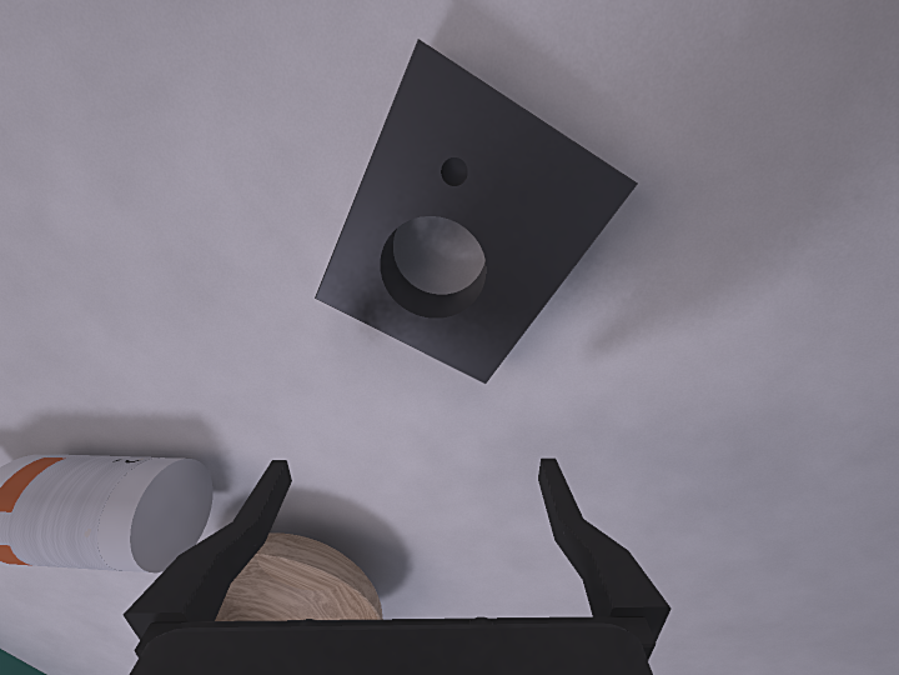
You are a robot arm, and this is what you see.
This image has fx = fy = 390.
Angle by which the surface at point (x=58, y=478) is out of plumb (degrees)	5 deg
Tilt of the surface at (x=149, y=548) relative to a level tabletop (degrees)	90 deg
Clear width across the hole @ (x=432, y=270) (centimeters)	3 cm
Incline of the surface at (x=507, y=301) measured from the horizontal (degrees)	0 deg
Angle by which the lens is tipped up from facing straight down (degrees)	30 deg
